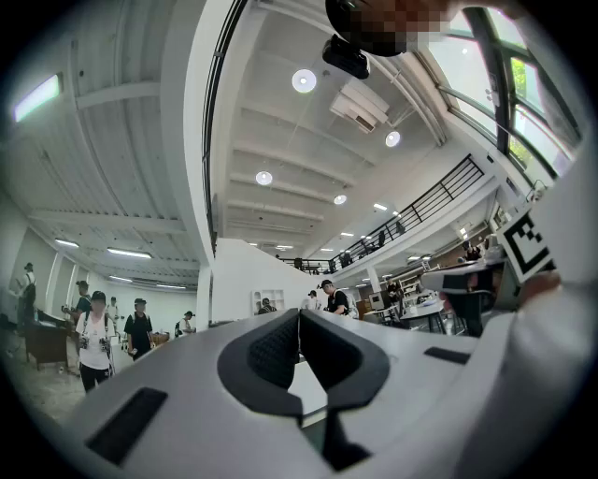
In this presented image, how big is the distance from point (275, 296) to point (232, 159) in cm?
533.6

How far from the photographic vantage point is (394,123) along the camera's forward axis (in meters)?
3.327

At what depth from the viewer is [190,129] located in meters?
0.868

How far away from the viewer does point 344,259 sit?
26.366ft

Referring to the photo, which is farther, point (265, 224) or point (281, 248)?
point (281, 248)

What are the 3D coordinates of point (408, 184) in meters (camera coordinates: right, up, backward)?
(4.621, 2.332, -4.834)

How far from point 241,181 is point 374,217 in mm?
7528

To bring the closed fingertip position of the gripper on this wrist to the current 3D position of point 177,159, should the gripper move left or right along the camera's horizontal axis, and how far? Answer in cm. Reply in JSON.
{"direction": "left", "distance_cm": 110.3}

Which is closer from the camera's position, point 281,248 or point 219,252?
point 219,252

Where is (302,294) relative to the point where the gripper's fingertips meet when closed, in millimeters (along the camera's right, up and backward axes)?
(130, -1879, -4778)

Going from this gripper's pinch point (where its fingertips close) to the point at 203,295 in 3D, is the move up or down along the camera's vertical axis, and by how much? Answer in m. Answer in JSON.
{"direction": "down", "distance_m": 1.227}

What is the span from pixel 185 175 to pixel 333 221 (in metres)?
8.131

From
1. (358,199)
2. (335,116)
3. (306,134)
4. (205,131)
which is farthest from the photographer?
(358,199)

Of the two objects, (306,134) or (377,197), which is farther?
(377,197)

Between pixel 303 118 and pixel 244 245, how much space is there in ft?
15.639

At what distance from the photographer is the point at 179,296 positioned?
491.1 centimetres

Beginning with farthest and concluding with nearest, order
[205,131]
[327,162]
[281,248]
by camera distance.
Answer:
1. [281,248]
2. [327,162]
3. [205,131]

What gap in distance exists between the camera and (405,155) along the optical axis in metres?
4.543

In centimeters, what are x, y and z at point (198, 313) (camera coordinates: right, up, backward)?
(-222.6, -164.2, -257.0)

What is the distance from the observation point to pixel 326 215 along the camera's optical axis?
351.43 inches

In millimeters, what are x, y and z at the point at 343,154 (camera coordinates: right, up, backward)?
(1876, 3573, -5247)

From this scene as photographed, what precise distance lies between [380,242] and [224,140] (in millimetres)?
6949

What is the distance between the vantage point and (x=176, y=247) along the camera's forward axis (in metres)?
2.715

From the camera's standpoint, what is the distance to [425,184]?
168.67 inches

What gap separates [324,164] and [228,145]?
3.871 meters

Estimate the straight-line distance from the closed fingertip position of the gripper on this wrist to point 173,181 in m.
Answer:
1.777

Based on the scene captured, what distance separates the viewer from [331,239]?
884.2cm
